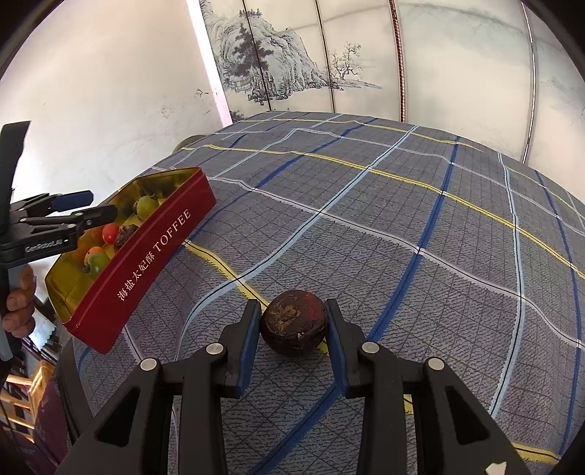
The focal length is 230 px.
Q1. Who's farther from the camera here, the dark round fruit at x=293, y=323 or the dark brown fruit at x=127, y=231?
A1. the dark brown fruit

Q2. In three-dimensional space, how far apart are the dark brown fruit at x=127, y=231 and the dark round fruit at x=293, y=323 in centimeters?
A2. 25.5 cm

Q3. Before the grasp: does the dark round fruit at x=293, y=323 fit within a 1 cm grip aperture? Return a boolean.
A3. false

